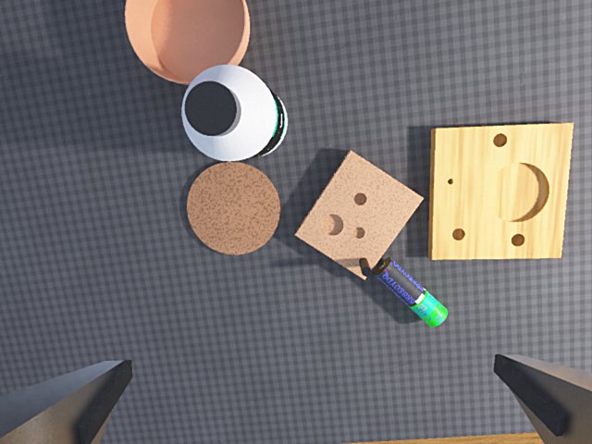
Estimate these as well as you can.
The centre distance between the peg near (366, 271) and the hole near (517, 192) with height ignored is 0.139 meters.
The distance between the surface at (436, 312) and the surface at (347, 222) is 0.110 meters.
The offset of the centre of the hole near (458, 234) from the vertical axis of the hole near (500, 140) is 0.083 meters.
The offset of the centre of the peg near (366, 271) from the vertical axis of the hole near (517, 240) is 0.130 meters.
